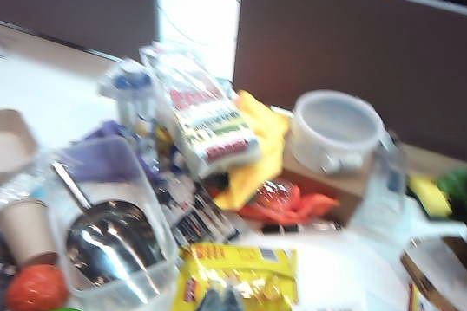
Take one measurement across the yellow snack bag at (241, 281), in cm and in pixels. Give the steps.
Actual size ~ 17.3 cm
Endpoints: (178, 280), (295, 282)
Apparent size = sqrt((295 - 178)**2 + (282 - 280)**2) = 117 px
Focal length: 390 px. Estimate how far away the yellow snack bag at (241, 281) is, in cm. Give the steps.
Distance from the camera = focal length * actual size / apparent size = 390 * 17.3 / 117 = 57.7 cm
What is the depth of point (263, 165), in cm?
66.4
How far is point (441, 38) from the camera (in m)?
0.72
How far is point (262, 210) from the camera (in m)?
0.69
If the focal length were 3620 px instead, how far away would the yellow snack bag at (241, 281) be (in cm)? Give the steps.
Distance from the camera = focal length * actual size / apparent size = 3620 * 17.3 / 117 = 535.3 cm
